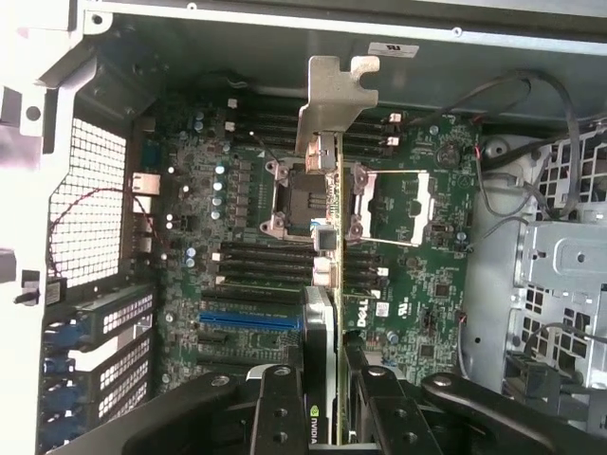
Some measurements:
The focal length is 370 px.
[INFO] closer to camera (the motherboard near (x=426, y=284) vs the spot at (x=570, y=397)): the spot at (x=570, y=397)
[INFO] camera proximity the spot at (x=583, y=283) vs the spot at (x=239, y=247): the spot at (x=583, y=283)
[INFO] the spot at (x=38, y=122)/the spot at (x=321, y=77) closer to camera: the spot at (x=321, y=77)
